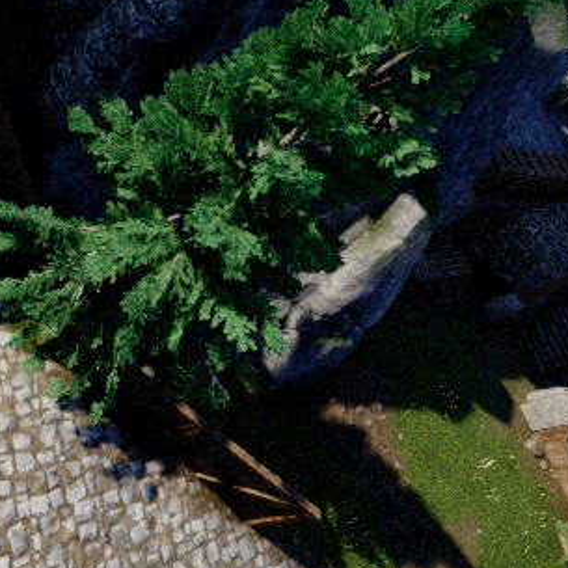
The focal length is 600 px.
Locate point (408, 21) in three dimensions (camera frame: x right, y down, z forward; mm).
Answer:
(1476, -3172, 6982)

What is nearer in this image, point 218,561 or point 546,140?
point 218,561

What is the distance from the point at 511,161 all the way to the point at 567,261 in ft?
32.0

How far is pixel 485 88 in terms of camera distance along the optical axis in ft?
47.7

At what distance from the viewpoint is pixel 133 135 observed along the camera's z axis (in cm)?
965

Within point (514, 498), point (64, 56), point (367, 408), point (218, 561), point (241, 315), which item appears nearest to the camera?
point (241, 315)

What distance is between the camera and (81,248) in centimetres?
918

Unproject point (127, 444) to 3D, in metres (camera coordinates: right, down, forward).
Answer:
(-3.07, 2.95, 11.81)

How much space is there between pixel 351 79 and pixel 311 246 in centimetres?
307

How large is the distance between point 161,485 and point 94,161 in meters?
7.28

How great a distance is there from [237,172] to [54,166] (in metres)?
7.01

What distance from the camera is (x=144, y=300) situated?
8.38 meters

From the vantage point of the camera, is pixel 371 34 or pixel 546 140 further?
pixel 546 140

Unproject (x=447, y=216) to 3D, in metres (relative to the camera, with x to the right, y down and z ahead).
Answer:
(5.92, -2.74, 23.34)

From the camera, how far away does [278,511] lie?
13278 mm

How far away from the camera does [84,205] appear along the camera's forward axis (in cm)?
1431

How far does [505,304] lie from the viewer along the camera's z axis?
27.0m

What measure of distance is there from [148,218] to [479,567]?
16.4 metres

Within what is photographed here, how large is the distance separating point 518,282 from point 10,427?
25.1 meters

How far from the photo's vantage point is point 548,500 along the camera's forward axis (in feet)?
82.2

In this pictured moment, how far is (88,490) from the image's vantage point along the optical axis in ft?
35.2

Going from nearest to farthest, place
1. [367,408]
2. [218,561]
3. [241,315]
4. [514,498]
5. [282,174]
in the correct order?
[282,174]
[241,315]
[218,561]
[367,408]
[514,498]

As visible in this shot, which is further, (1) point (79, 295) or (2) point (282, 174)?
(1) point (79, 295)
